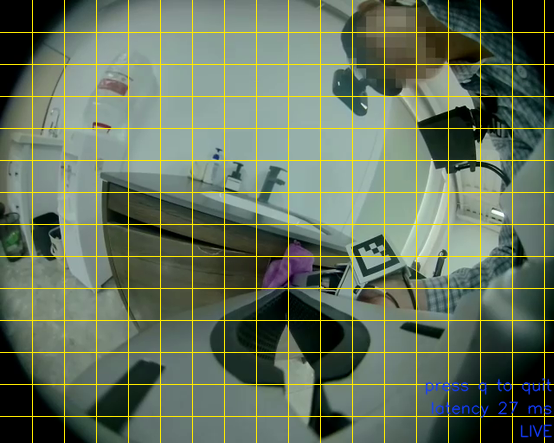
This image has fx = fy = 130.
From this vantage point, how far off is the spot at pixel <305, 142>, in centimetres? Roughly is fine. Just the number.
67
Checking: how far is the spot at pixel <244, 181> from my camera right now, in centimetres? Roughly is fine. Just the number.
65
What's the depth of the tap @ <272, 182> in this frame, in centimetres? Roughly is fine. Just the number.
61
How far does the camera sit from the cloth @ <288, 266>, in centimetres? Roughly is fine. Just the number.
24
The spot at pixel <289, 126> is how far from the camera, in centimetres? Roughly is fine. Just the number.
62
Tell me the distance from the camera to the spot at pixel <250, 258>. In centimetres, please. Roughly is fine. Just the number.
26
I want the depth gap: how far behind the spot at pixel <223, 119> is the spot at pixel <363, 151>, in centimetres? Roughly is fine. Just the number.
25
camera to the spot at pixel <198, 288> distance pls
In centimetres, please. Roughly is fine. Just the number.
25
